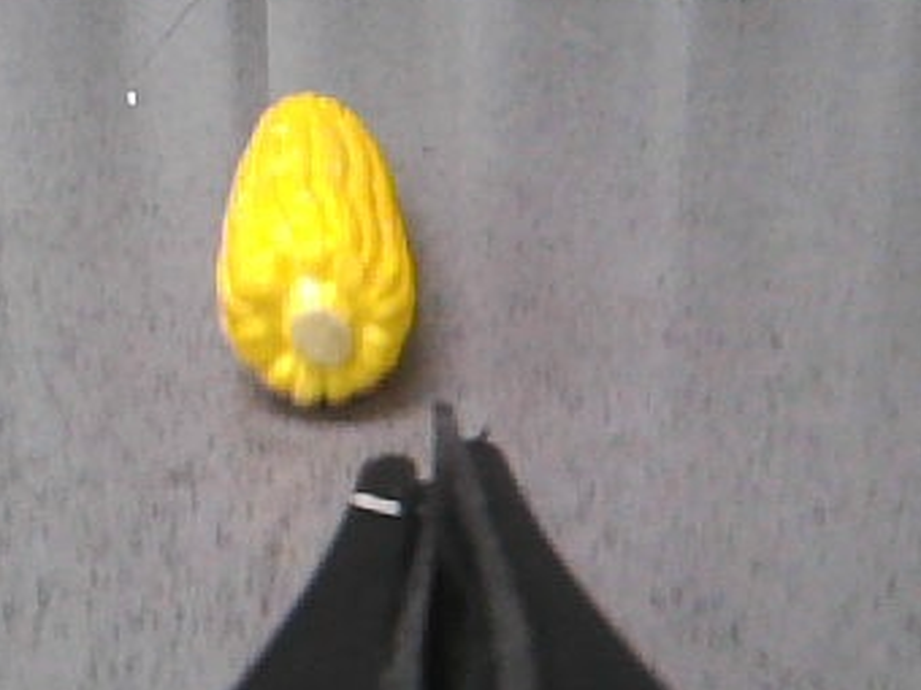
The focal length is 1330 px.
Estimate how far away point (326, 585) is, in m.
0.09
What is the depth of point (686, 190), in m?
0.48
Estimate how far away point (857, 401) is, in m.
0.34
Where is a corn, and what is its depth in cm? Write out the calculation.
Location: (318, 274)
Opposite edges: (219, 256), (405, 240)
Apparent size = √((405 − 219)² + (256 − 240)²) = 187 px
Real size ≈ 4.7 cm
Distance = focal length × real size / apparent size = 1330 × 4.7 / 187 = 33.4 cm
